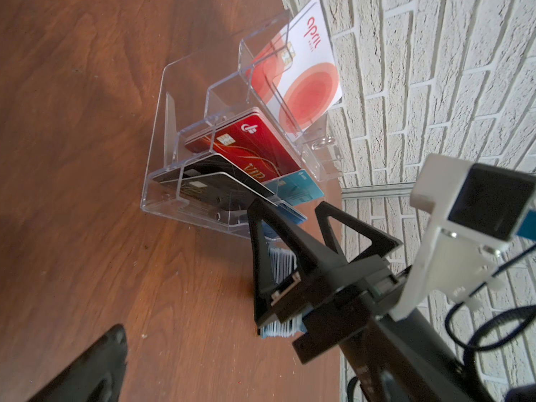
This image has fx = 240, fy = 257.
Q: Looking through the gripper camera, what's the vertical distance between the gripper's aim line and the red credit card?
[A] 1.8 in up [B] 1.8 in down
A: A
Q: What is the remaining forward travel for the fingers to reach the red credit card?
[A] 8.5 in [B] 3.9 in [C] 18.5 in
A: B
